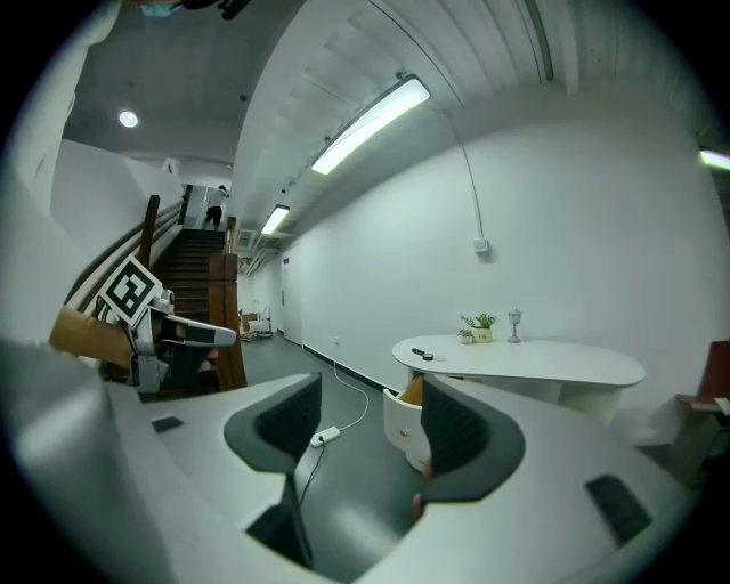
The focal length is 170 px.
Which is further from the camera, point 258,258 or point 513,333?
point 258,258

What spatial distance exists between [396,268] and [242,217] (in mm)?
3311

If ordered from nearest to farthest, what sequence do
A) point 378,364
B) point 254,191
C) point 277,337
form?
point 378,364, point 254,191, point 277,337

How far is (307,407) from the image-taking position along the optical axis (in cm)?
7.5

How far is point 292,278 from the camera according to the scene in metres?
3.459

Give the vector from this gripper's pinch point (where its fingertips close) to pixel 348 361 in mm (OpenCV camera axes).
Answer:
(-281, 831, 2005)

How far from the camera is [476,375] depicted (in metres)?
0.546

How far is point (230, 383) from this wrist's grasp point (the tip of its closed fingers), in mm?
1149

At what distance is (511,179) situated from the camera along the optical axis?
816 millimetres

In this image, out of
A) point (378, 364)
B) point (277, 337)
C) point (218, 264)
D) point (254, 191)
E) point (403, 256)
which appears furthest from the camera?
point (277, 337)

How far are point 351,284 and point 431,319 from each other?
1057 millimetres

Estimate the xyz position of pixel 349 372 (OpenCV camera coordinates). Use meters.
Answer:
(-0.273, 1.028, 2.079)

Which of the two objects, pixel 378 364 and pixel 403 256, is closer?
pixel 403 256

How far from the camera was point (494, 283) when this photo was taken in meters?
0.962

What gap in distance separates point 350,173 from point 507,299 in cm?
228.7

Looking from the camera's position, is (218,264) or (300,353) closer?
(218,264)

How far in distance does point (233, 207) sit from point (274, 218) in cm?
79.3

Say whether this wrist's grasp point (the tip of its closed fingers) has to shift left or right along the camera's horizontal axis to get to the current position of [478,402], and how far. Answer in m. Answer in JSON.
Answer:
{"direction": "right", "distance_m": 0.051}

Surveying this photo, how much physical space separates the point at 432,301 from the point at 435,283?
14.1cm

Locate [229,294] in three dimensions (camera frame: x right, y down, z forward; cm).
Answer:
(-79.9, 1.6, 81.9)

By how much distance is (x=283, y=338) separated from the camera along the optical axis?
3.856m

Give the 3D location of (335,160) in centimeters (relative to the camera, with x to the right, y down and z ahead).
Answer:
(-31.7, -119.5, 132.6)

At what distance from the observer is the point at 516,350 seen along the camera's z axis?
68.0 centimetres

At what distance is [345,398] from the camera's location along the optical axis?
1.586 m

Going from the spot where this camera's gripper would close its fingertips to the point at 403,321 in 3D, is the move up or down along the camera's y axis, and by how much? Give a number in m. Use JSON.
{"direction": "down", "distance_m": 0.203}

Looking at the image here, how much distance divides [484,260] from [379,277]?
3.146 feet

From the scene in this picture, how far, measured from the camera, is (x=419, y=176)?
132.7 centimetres
